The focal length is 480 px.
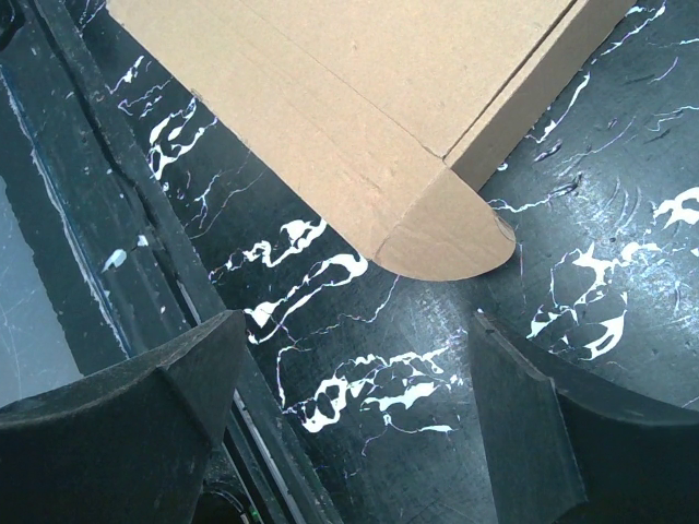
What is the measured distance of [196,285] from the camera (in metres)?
0.363

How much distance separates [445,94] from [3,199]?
17.93 inches

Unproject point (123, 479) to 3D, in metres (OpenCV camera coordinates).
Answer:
(-0.037, 0.036, 0.080)

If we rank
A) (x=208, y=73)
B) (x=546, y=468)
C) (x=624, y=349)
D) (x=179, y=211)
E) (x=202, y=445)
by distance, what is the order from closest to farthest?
1. (x=546, y=468)
2. (x=202, y=445)
3. (x=624, y=349)
4. (x=208, y=73)
5. (x=179, y=211)

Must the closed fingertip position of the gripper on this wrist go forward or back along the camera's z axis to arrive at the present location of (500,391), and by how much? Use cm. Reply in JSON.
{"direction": "back", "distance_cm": 3.9}

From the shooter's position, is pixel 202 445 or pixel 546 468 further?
pixel 202 445

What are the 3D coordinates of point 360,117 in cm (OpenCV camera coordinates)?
(0.6, -7.2, 23.7)

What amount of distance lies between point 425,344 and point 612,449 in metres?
0.220

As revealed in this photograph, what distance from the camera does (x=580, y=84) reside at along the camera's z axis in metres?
0.249

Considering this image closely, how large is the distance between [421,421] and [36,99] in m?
0.463

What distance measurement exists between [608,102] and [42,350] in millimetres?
480

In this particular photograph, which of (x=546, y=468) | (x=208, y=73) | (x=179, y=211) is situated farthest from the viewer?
(x=179, y=211)

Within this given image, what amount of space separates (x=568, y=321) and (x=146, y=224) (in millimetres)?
323

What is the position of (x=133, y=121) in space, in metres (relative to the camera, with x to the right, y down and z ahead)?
(-0.178, -0.116, 0.403)

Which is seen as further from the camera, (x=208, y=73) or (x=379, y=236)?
(x=208, y=73)

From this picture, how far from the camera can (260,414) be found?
0.326m

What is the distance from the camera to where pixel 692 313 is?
21.8 cm

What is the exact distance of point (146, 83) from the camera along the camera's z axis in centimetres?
39.9

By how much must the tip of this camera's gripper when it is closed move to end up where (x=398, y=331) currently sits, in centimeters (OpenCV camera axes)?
(2.9, 2.3, 13.6)

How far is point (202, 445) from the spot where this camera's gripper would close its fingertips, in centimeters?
5.6

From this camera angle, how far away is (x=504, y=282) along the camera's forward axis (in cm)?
26.0

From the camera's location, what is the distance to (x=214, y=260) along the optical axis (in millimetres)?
353

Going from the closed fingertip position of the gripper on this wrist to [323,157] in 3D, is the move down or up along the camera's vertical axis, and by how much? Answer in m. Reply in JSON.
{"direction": "up", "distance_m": 0.073}

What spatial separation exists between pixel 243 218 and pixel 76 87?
235mm

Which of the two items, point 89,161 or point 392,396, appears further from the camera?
point 89,161

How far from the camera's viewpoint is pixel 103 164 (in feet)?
1.380

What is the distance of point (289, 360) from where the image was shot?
319 millimetres
